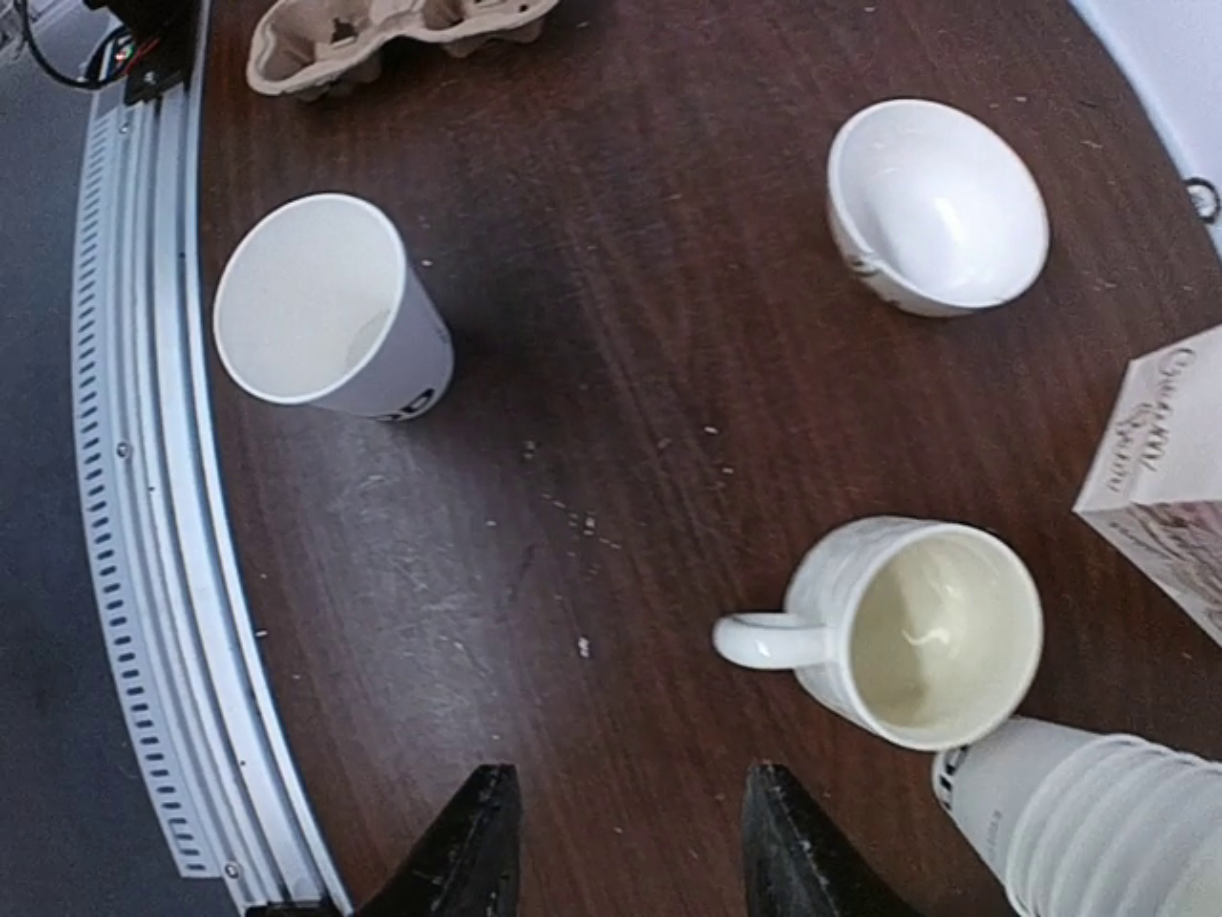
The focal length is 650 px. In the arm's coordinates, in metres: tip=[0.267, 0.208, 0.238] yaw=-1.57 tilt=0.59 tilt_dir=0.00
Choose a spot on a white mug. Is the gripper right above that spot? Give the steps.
White mug: at (325, 319)
Going straight down, the gripper lands at: (629, 643)
Gap right in the picture: about -0.149 m
Gap up in the picture: about 0.157 m
Picture right, in the arm's axes = (cos(yaw), sin(yaw)) = (cos(-1.57), sin(-1.57)) = (0.001, -1.000)
Picture up, in the arm's axes = (-sin(yaw), cos(yaw)) = (1.000, 0.001)
Move = gap right * picture right + gap up * picture up = -0.149 * (0.001, -1.000) + 0.157 * (1.000, 0.001) = (0.157, 0.149) m
New position = tip + move = (0.267, 0.208) + (0.157, 0.149) = (0.424, 0.357) m
Distance to move = sqrt(0.157^2 + 0.149^2) = 0.216 m
Lined up (within 0.02 m)? 0.216 >= 0.02, so no
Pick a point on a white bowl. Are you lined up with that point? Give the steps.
White bowl: at (936, 209)
Going straight down, the gripper lands at: (629, 643)
Gap right in the picture: about 0.175 m
Gap up in the picture: about 0.225 m
Picture right, in the arm's axes = (cos(yaw), sin(yaw)) = (cos(-1.57), sin(-1.57)) = (0.001, -1.000)
Picture up, in the arm's axes = (-sin(yaw), cos(yaw)) = (1.000, 0.001)
Move = gap right * picture right + gap up * picture up = 0.175 * (0.001, -1.000) + 0.225 * (1.000, 0.001) = (0.225, -0.175) m
New position = tip + move = (0.267, 0.208) + (0.225, -0.175) = (0.492, 0.033) m
Distance to move = sqrt(0.225^2 + (-0.175)^2) = 0.285 m
Lined up (within 0.02 m)? 0.285 >= 0.02, so no
